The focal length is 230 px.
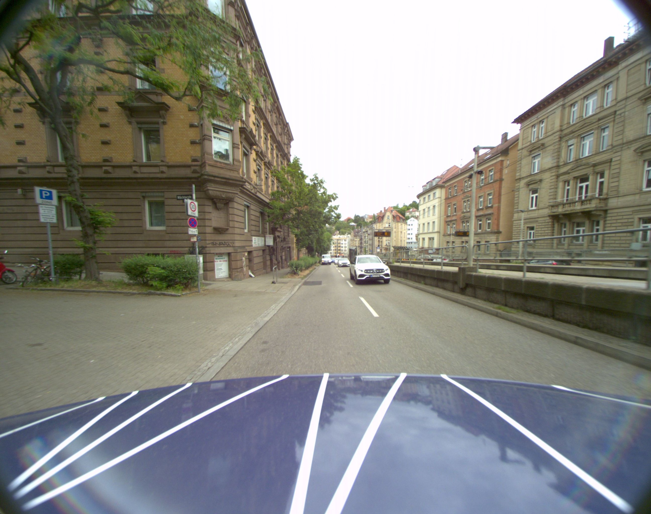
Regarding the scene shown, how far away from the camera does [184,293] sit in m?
8.65

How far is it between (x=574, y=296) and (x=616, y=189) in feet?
80.3

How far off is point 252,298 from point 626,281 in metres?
16.2

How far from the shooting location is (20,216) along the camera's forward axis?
39.8ft

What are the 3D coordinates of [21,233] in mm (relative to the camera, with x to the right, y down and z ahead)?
(-16259, -1403, 12188)

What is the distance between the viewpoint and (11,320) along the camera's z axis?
5.37 meters

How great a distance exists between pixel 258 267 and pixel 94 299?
9.83 metres

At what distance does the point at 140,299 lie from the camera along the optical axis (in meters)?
7.98

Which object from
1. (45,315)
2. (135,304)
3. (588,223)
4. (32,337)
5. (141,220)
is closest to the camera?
(32,337)

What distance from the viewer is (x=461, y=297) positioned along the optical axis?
7588 mm

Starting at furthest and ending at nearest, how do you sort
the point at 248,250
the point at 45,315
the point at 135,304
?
the point at 248,250 → the point at 135,304 → the point at 45,315

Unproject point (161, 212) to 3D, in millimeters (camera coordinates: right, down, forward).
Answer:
(-9215, -2597, 12732)

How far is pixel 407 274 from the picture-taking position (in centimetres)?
1289

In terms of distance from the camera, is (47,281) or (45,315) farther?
(47,281)

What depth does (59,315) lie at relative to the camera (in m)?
5.85

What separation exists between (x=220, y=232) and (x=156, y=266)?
443cm

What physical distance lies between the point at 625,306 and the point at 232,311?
8129mm

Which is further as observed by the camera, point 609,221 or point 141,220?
point 609,221

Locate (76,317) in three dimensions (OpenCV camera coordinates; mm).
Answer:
(-6322, 1461, 5769)

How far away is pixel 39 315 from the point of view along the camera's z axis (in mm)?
5785

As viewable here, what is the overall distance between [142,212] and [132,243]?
68.4 inches

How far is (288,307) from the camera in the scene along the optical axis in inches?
307

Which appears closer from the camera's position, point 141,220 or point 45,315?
point 45,315
